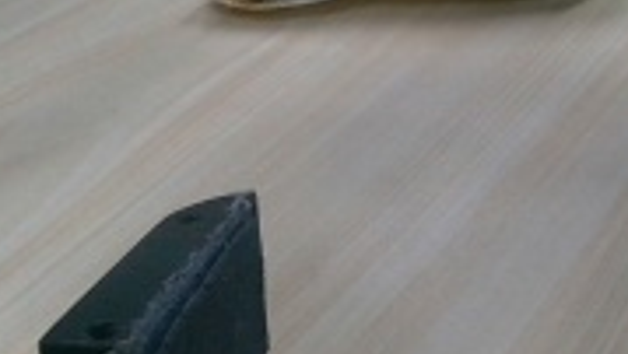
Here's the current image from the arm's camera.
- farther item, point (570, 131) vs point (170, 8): point (170, 8)
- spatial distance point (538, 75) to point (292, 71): 3 inches
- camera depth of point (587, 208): 8 inches
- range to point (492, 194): 8 inches
